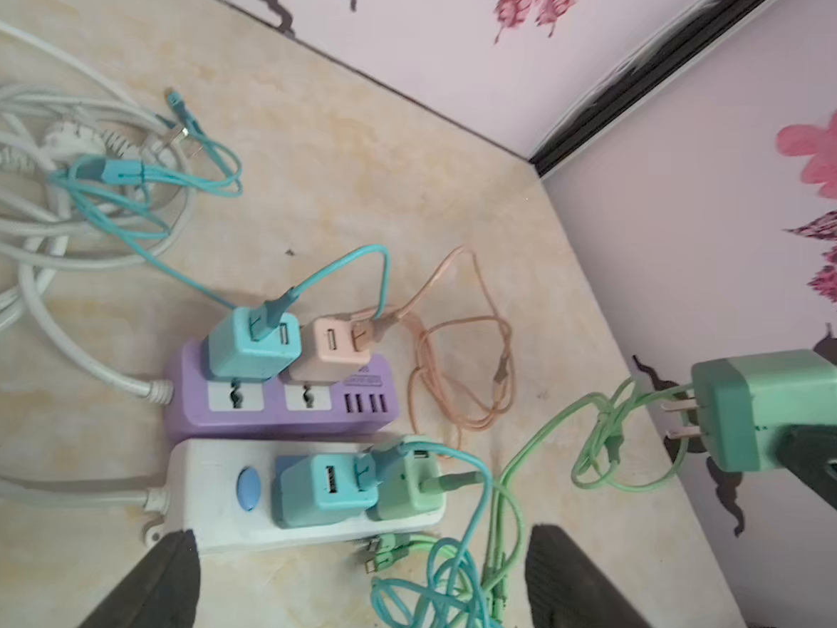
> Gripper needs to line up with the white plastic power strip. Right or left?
left
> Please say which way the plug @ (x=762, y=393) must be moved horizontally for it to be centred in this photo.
left
